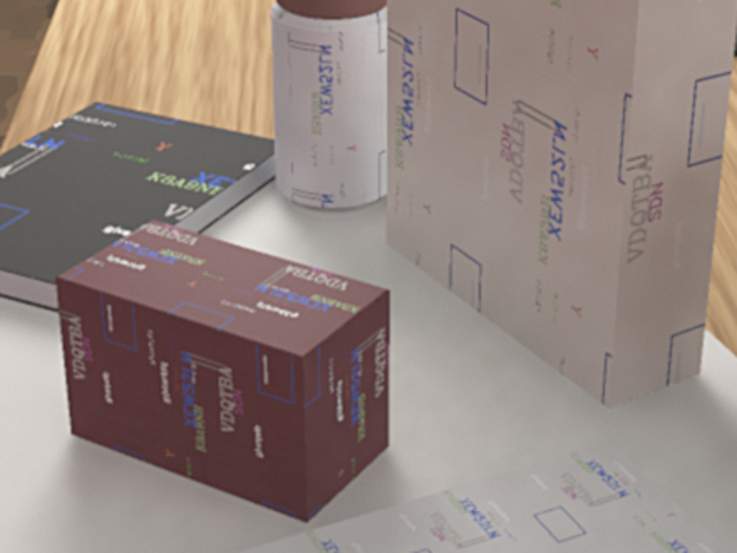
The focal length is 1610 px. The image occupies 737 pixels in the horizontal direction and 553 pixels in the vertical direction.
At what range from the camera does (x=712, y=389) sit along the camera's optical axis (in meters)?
0.759

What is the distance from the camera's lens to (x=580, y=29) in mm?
689

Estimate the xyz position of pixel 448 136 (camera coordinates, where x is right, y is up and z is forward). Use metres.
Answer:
(0.040, 0.070, 0.807)

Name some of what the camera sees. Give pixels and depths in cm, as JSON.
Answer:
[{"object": "jar", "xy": [330, 84], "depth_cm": 88.5}, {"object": "book", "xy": [71, 200], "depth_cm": 90.4}]

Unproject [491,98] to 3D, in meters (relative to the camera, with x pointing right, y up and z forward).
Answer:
(0.059, 0.085, 0.763)

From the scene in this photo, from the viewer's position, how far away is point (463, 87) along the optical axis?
2.569 feet

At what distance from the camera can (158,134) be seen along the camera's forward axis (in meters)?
0.985

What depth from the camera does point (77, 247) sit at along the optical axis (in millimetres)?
854

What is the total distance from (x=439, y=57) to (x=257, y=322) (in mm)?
204

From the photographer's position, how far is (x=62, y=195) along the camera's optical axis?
0.910 meters

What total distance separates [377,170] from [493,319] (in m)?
0.148

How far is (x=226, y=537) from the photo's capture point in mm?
665

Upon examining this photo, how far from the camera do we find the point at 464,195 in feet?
2.648
